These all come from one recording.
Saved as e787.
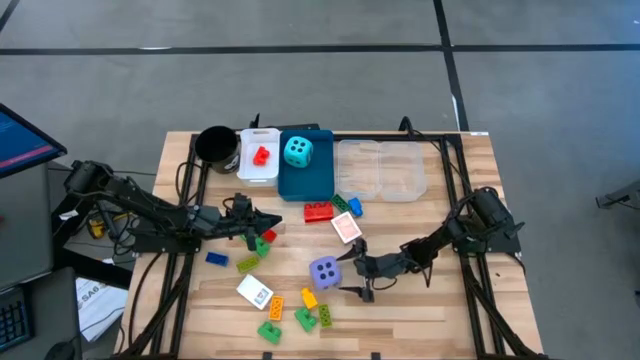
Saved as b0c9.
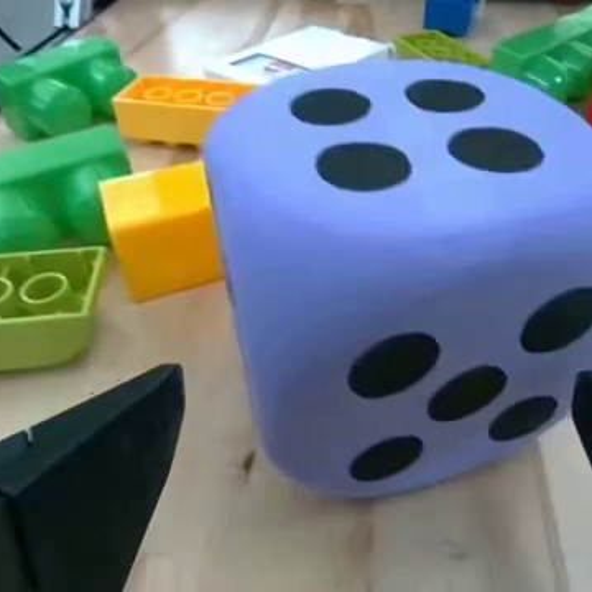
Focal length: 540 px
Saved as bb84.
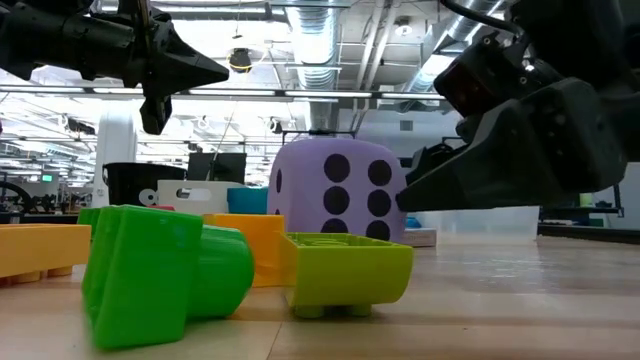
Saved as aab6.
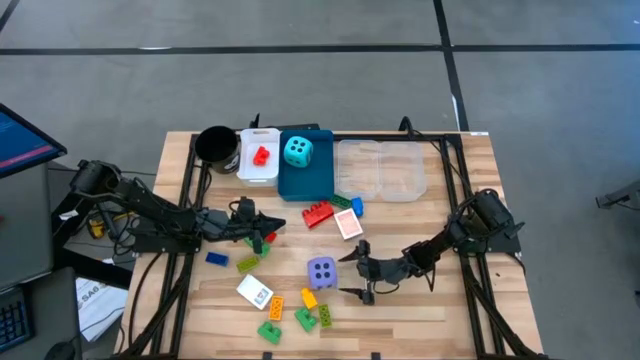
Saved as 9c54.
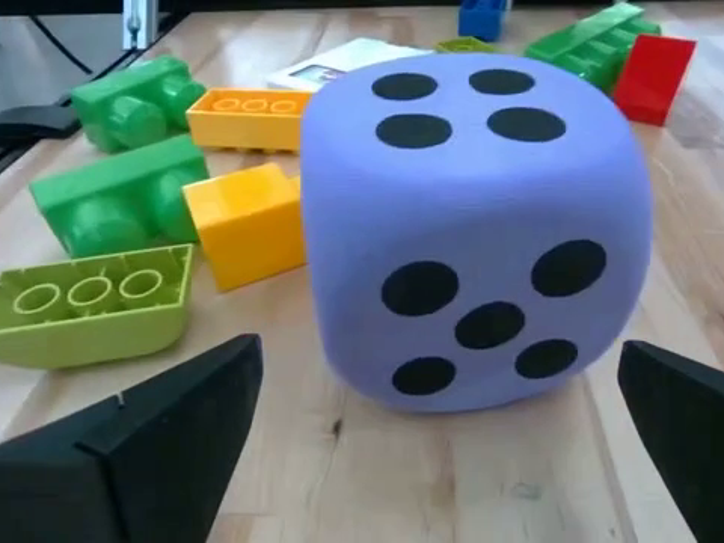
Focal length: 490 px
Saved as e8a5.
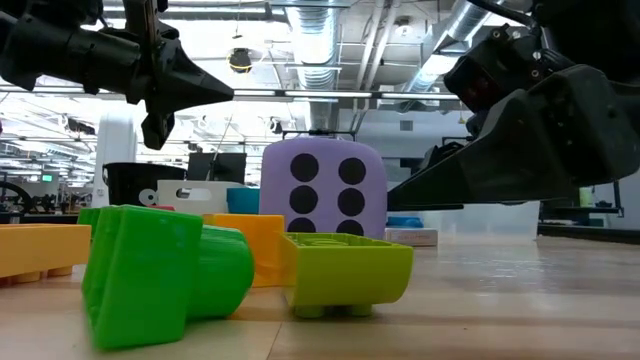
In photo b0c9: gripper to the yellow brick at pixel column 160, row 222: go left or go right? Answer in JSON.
{"result": "left"}
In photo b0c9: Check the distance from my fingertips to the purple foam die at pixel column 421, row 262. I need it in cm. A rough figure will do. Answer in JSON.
{"result_cm": 4}
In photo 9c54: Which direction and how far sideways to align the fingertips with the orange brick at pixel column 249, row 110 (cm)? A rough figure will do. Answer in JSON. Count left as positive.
{"left_cm": 9}
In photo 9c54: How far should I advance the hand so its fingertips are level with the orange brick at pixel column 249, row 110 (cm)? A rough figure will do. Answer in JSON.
{"result_cm": 17}
